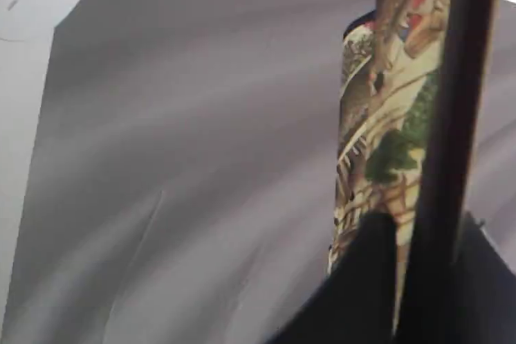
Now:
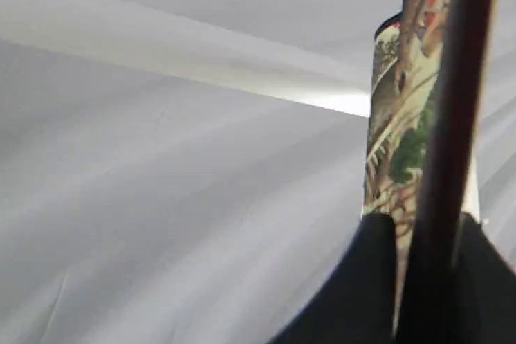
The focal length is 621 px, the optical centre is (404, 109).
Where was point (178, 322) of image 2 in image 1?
[261, 246]
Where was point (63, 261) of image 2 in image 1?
[162, 177]
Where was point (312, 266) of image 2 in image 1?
hidden
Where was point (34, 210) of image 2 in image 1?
[140, 126]
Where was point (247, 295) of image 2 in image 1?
[326, 229]
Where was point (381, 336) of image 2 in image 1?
on the gripper
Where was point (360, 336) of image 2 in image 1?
on the gripper
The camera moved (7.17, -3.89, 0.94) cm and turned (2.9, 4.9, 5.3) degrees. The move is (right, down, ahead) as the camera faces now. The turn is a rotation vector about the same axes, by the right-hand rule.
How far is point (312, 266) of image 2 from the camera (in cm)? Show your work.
Match in image 1: hidden, so can't triangulate
Depth ≈ 128.0 cm
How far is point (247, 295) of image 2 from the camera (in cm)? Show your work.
Match in image 1: (326, 229)
Lens distortion: small
With the camera's turn undone = (326, 229) rotated by (-2.9, -4.9, -5.3) degrees = (283, 273)
Parallax in x = 283 - 247 = 36 px
Pixels from centre = 283 - 404 = -121 px
Depth = (focal length · move right - pixels from centre · move ahead) / parallax = (621 · 7.17 - (-121) · 0.94) / 36 = (4452.57 - (-113.74)) / 36 = 4566.31 / 36 = 126.8 cm
